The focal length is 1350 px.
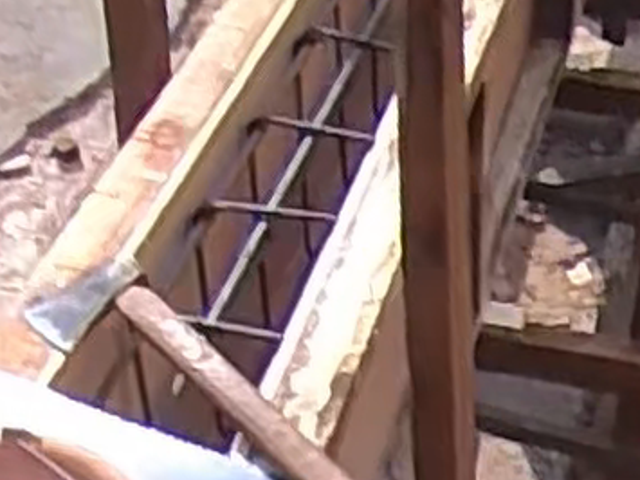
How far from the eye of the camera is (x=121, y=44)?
159.5 cm

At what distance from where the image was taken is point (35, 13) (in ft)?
6.95

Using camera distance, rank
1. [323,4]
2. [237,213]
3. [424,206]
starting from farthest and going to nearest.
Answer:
[323,4] → [237,213] → [424,206]

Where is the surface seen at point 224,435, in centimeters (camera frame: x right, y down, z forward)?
(-7.3, 14.9, 102.8)

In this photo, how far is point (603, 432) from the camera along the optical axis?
5.516 feet

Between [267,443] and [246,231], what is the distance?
301 millimetres

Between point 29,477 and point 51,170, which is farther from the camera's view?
point 51,170

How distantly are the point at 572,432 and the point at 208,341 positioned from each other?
2.737 feet

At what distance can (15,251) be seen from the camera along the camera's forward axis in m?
1.77

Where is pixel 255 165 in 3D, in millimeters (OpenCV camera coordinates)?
(-67, -77, 1392)

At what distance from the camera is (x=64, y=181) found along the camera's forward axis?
6.176 ft

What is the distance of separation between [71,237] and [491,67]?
2.556 ft

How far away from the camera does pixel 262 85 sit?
4.856ft

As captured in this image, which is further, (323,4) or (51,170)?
(51,170)

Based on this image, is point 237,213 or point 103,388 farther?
point 237,213

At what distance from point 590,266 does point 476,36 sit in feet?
3.58

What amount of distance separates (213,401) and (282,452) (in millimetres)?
88

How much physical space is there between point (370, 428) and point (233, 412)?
372 millimetres

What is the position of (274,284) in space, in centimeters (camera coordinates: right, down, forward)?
(-5.5, 5.4, 165.9)

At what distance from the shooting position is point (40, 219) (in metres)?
1.82

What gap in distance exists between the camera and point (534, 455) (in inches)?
83.63

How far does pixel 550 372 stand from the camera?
1.65 metres

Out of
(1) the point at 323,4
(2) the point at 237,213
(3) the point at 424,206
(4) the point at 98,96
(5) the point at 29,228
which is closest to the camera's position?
(3) the point at 424,206
